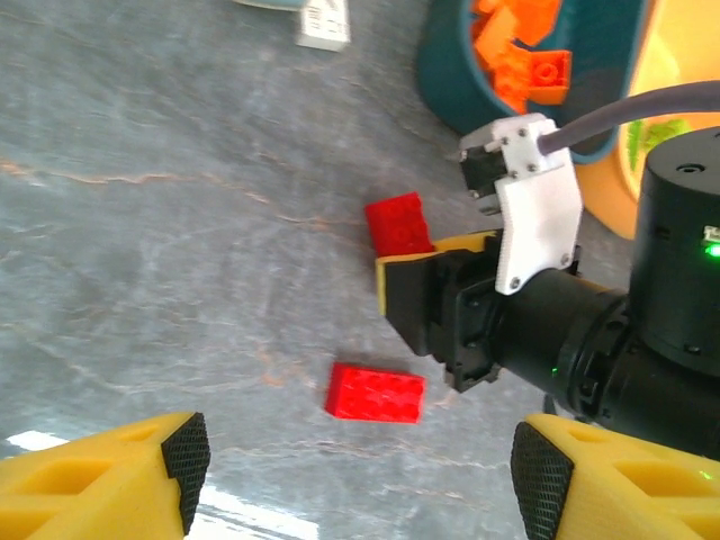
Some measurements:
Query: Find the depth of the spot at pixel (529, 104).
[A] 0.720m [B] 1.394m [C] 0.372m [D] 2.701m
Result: C
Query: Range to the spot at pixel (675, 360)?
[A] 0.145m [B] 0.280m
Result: A
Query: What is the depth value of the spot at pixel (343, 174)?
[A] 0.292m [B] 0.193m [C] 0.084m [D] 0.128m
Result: A
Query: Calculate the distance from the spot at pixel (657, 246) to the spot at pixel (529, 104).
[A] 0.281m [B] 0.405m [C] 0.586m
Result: A
